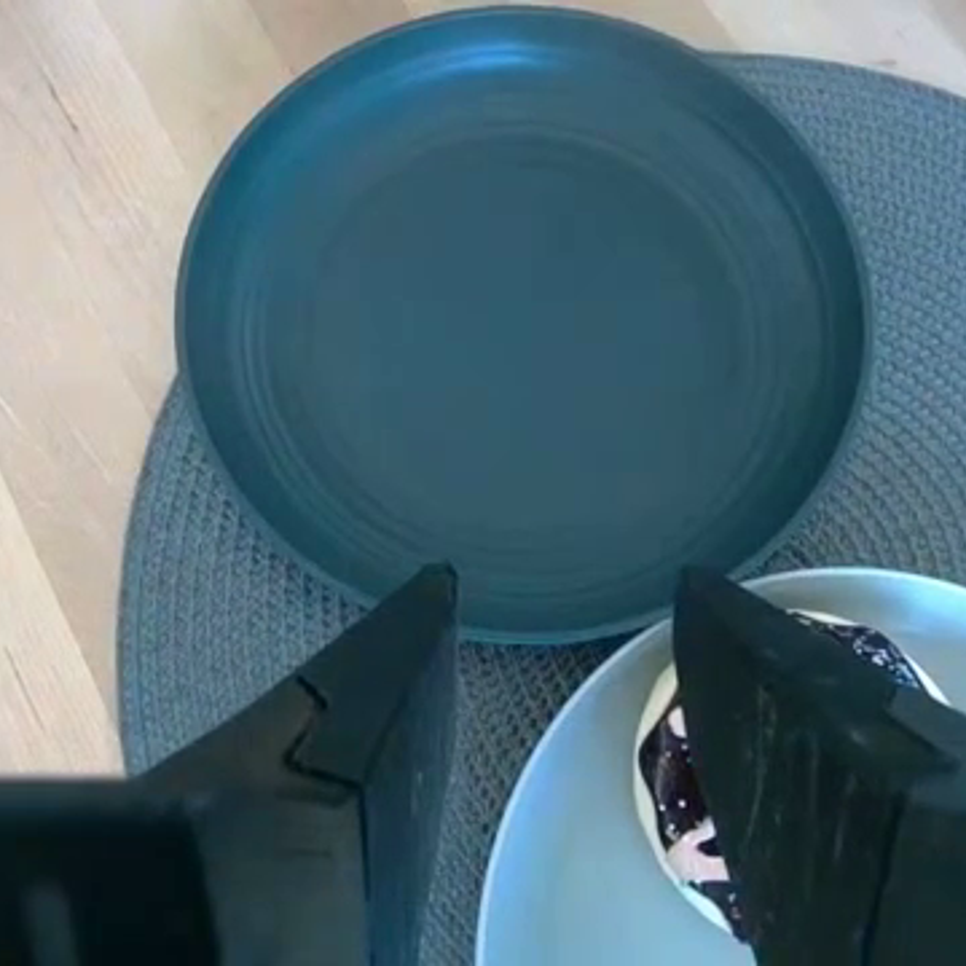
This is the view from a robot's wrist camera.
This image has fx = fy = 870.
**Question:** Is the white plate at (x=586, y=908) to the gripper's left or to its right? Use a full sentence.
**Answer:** Compared with the jaws, the white plate at (x=586, y=908) is off to the right.

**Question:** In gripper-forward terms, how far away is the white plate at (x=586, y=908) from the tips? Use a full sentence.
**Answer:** To be level with the white plate at (x=586, y=908), the gripper must still advance 0.07 m.

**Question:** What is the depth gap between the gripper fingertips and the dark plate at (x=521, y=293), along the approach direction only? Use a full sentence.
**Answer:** The forward distance from the fingertips along the tool axis to the dark plate at (x=521, y=293) is 0.18 m.

